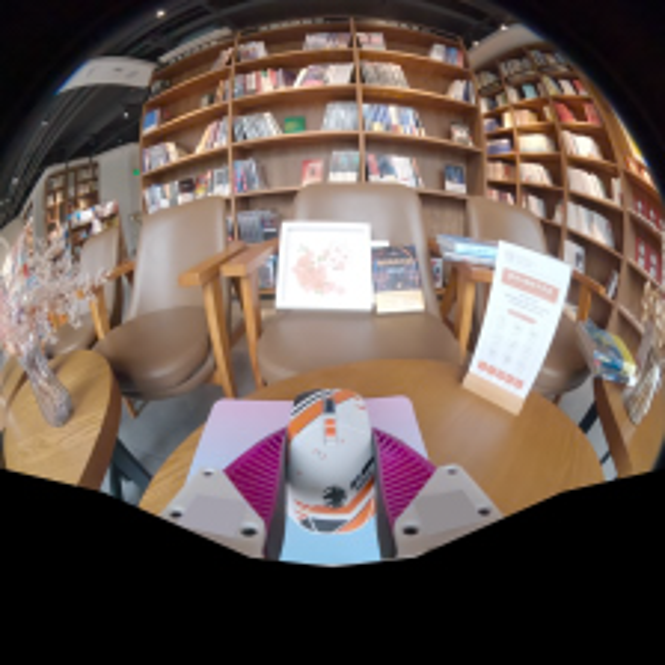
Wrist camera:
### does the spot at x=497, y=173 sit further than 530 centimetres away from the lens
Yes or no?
no

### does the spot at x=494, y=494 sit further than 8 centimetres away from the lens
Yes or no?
yes

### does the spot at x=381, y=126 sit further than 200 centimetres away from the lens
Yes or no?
no

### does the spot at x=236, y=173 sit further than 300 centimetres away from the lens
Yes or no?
no

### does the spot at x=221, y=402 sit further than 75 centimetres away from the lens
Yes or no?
no

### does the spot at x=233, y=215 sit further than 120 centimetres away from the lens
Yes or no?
yes

